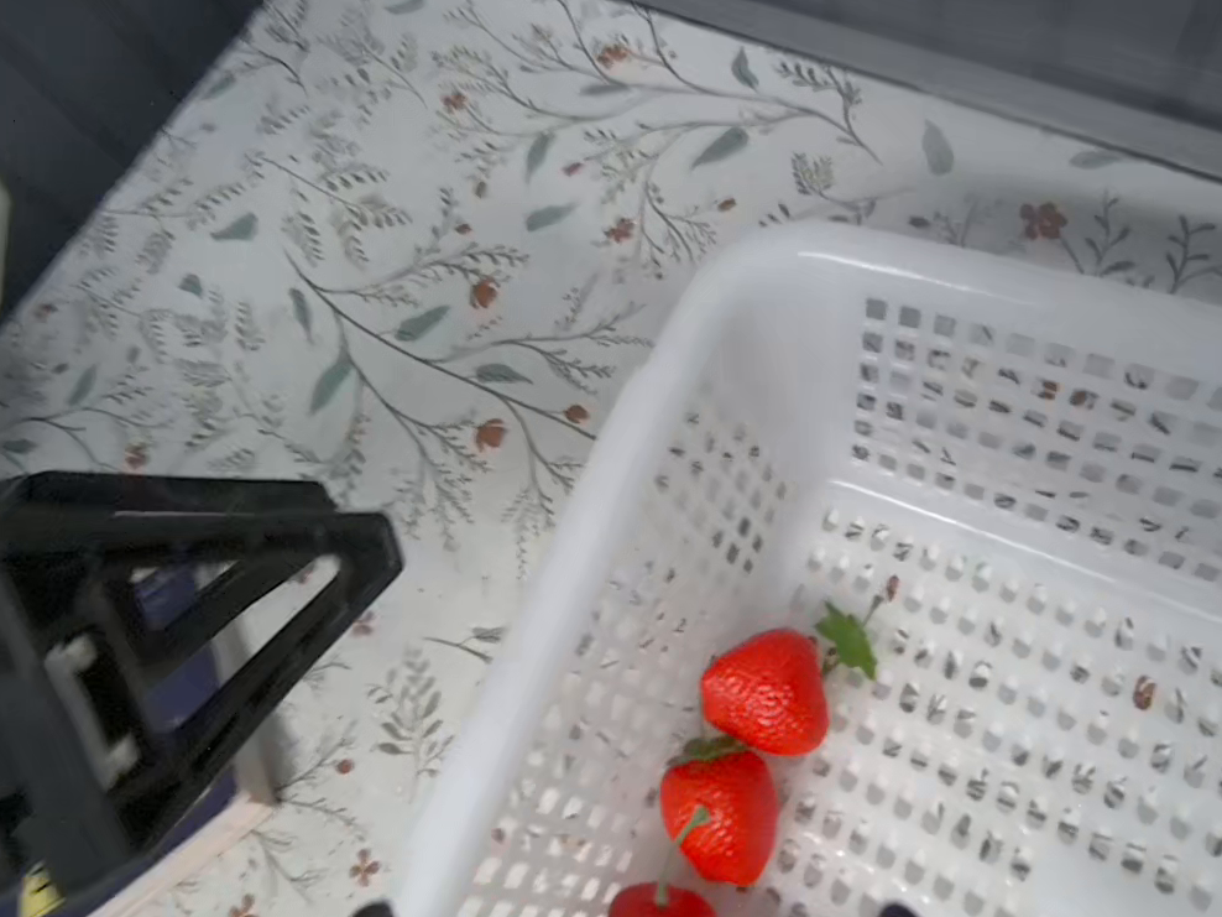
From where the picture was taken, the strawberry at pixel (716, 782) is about 27.0 cm away.
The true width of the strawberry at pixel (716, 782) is 3.8 cm.
